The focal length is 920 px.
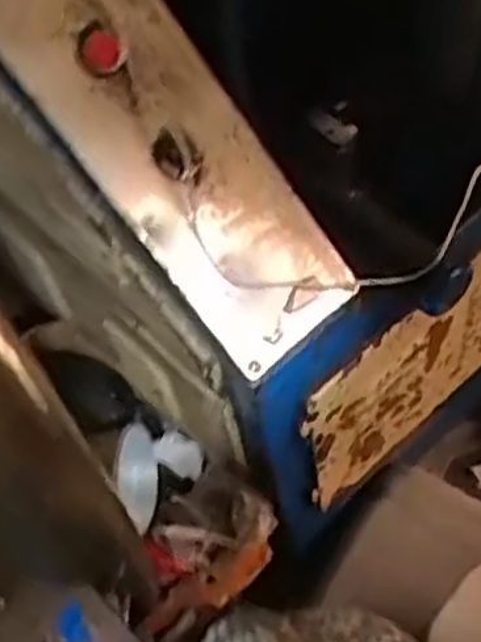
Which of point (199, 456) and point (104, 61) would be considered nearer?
point (104, 61)

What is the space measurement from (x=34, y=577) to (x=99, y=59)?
38.5cm

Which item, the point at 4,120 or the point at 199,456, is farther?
the point at 199,456

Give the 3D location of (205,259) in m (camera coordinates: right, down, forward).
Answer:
(-0.026, -0.048, 0.738)

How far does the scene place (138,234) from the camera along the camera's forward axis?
2.388 feet

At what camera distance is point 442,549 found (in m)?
1.151

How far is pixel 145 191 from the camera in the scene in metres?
0.721

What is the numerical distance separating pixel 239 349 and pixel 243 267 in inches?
2.63

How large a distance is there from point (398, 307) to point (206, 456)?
0.309 meters

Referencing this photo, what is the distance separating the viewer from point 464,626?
565mm

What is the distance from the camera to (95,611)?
611mm

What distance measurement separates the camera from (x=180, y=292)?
2.407ft

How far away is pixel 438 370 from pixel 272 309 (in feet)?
1.145

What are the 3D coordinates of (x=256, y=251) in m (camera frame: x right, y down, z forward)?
(0.014, -0.055, 0.747)

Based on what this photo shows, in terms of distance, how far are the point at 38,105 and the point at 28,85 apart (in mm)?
15

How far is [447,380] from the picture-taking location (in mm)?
1080

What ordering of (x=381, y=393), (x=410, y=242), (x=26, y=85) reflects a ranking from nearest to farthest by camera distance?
(x=26, y=85) < (x=410, y=242) < (x=381, y=393)

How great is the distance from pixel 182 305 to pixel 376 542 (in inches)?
21.45

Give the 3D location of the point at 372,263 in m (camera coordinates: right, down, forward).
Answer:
(0.127, -0.055, 0.877)

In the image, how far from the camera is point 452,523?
3.780 ft

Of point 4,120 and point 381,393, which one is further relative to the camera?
point 381,393

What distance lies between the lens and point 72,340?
1105 millimetres

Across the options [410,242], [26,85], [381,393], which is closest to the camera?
[26,85]
